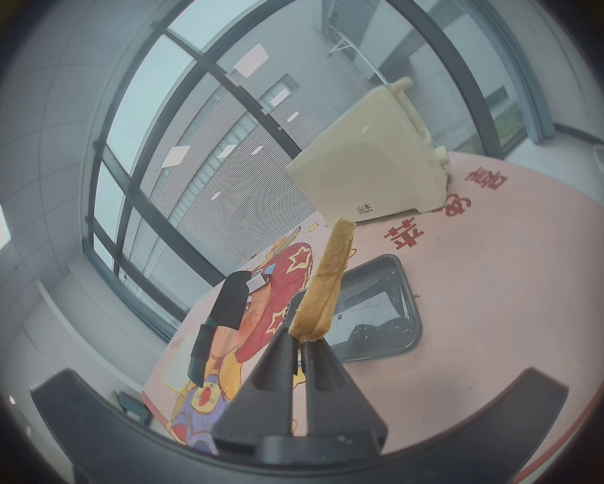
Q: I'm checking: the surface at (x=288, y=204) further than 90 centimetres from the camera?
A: yes
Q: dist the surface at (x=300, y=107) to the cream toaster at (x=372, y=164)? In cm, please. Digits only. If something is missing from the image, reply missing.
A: 106.4
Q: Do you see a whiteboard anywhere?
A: no
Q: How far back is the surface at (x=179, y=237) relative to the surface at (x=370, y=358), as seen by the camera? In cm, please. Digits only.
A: 139.4
